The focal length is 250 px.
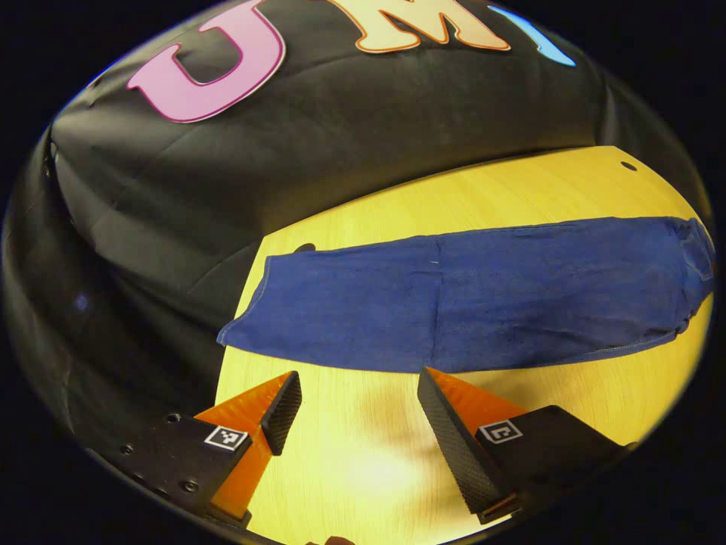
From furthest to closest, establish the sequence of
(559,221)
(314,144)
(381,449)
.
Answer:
(314,144)
(559,221)
(381,449)

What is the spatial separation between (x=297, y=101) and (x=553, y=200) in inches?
18.12

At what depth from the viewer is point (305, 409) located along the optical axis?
0.229 m

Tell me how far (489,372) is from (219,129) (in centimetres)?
55.9

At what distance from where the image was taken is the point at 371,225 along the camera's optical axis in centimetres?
41.7

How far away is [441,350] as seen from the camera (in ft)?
0.711

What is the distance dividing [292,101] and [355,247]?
30.5 centimetres

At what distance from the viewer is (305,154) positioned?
378 mm

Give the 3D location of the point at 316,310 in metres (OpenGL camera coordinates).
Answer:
(-0.063, -0.059, -0.321)

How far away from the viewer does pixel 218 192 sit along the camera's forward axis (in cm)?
40.8

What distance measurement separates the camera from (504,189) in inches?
13.93

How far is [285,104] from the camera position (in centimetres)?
29.3

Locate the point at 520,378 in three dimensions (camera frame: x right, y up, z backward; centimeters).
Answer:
(14.9, -11.2, -17.1)

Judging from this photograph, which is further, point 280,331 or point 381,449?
point 280,331

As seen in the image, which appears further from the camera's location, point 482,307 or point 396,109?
point 396,109

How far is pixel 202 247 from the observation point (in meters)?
0.495

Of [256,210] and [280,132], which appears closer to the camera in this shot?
[280,132]

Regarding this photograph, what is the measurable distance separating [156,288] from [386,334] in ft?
2.068

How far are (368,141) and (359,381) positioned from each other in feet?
1.361

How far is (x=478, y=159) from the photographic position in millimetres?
406

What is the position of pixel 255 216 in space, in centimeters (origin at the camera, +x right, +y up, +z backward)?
(-23.4, 14.1, -47.8)

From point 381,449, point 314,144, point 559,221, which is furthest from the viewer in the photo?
point 314,144

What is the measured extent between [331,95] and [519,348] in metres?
0.463
